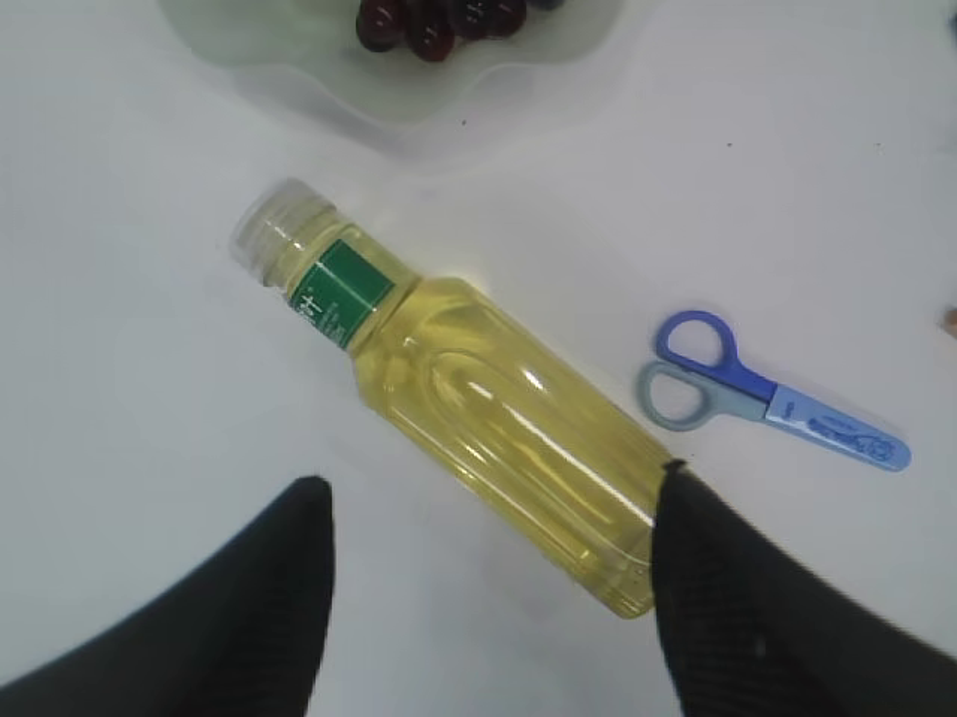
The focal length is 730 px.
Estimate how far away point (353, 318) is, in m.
0.265
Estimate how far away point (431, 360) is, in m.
0.258
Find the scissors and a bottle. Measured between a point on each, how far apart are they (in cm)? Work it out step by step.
Scissors: pixel (733, 389), depth ≈ 31.7 cm
Bottle: pixel (450, 369), depth ≈ 25.8 cm
Offset across the image ≈ 12.0 cm
Depth offset = 31.7 - 25.8 = 5.9 cm
Distance = √(offset across the image² + depth offset²) = √(12.0² + 5.9²) = 13.4 cm
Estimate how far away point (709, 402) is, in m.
0.319
